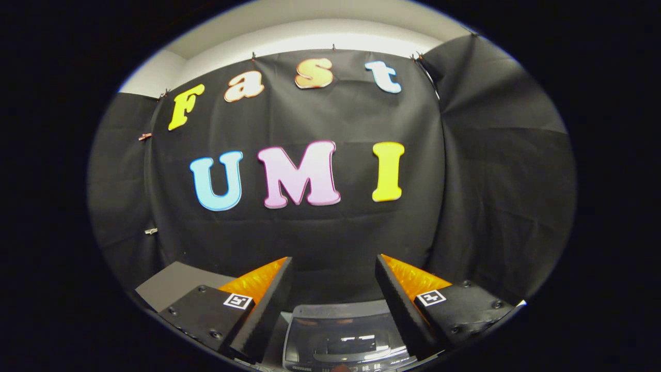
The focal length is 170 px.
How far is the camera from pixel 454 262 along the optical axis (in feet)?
2.339

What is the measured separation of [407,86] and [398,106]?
19.9 centimetres

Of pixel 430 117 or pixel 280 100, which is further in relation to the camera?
pixel 430 117

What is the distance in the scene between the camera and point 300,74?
2.095 feet

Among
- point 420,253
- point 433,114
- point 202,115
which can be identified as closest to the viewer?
point 202,115

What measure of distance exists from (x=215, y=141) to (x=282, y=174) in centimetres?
41.6

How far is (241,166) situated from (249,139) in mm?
150

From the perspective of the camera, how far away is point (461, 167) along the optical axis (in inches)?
27.31

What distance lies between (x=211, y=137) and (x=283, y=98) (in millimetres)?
420

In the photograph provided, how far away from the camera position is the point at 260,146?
68.9cm

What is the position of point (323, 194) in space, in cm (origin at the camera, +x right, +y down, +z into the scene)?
(-5.1, 0.8, 76.0)

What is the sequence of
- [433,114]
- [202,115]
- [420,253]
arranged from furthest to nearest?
1. [420,253]
2. [433,114]
3. [202,115]

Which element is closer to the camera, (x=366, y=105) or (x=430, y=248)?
(x=366, y=105)

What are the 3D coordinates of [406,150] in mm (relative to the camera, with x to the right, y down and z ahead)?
(354, -241, 766)

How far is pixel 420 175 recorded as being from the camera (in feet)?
2.607

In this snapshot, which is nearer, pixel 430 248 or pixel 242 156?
pixel 242 156

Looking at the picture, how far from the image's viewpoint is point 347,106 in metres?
0.701

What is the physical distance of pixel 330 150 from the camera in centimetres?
72.6

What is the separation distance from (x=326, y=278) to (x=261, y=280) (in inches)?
34.38

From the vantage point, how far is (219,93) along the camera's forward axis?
1.931ft

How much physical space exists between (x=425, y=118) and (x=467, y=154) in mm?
320

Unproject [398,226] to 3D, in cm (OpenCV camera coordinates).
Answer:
(33.6, 19.9, 83.0)

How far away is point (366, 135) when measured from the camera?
2.404 ft
